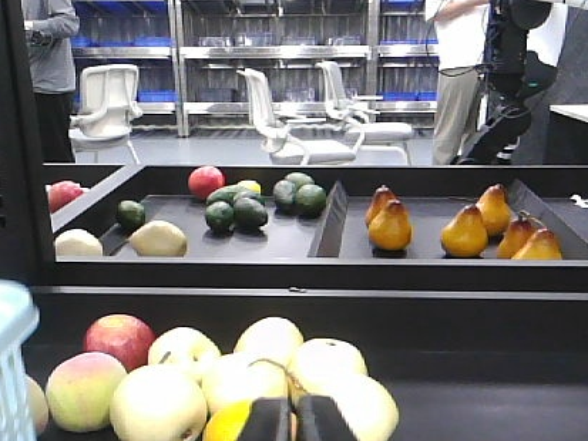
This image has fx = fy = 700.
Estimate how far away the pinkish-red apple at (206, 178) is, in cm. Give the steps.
True size ≈ 8.3 cm
Endpoints: (190, 191), (220, 169)
Size in the image = √((220 − 190)² + (191 − 169)²) = 37 px
Depth = focal length × true size / size in the image = 700 × 8.3 / 37 = 157.0 cm
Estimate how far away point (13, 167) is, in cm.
85.7
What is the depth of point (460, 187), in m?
1.60
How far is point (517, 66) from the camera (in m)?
2.35
